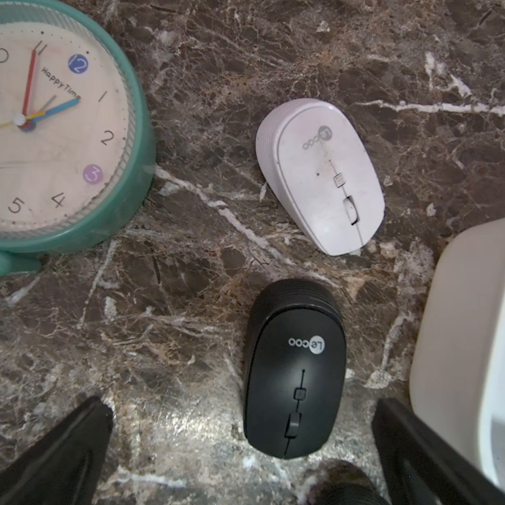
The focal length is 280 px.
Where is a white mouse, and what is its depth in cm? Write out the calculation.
Position in the image: (316, 165)
Opposite edges: (282, 104), (362, 246)
Size in the image = √((362 − 282)² + (246 − 104)²) = 163 px
Actual size ≈ 9.6 cm
Depth = focal length × actual size / size in the image = 280 × 9.6 / 163 = 16.5 cm
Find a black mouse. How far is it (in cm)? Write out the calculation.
Position in the image: (297, 341)
Opposite edges: (244, 368), (344, 369)
Size in the image = √((344 − 244)² + (369 − 368)²) = 100 px
Actual size ≈ 5.7 cm
Depth = focal length × actual size / size in the image = 280 × 5.7 / 100 = 16.0 cm
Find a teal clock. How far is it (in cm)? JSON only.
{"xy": [16, 141], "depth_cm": 14.7}
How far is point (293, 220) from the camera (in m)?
0.19
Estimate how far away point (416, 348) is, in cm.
18.9
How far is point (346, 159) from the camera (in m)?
0.17
